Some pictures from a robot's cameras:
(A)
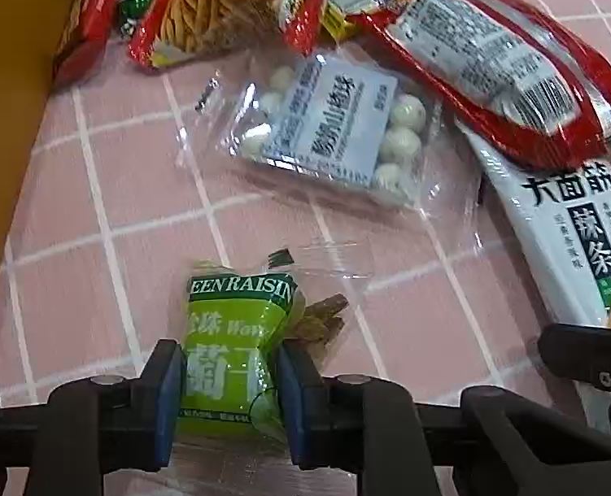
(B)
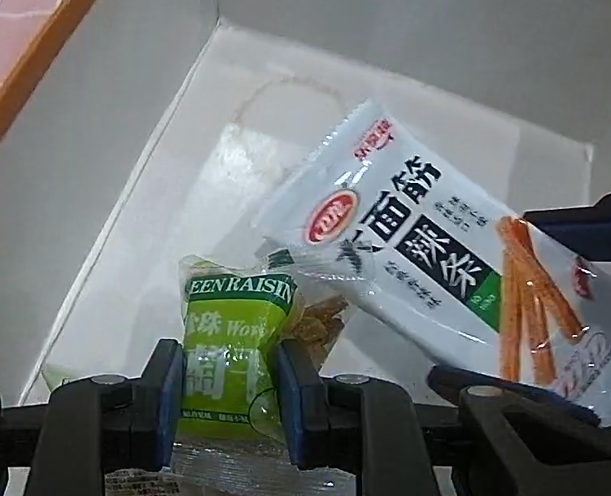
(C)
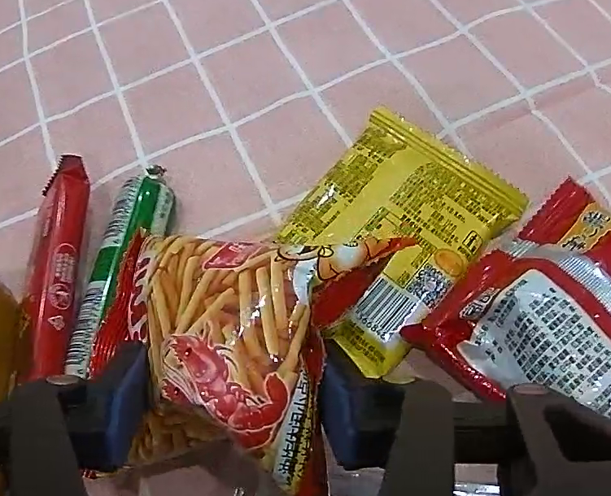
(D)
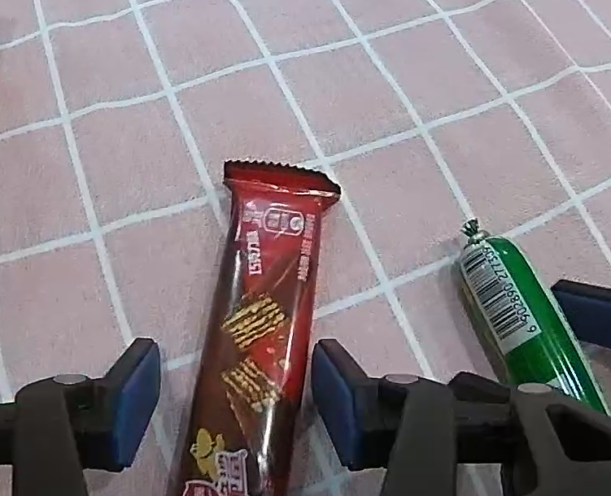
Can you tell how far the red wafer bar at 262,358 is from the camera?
14.2 cm.
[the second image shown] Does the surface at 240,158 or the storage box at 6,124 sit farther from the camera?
The surface at 240,158.
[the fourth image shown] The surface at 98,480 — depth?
14.3 cm.
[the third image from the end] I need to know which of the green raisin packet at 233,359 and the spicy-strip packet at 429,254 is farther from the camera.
The spicy-strip packet.
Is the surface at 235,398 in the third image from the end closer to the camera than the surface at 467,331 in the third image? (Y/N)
Y.
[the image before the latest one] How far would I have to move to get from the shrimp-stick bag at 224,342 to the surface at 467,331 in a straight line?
7.7 cm.
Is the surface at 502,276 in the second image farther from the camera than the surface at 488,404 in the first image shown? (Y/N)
Y.
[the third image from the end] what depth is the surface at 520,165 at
27.8 cm.
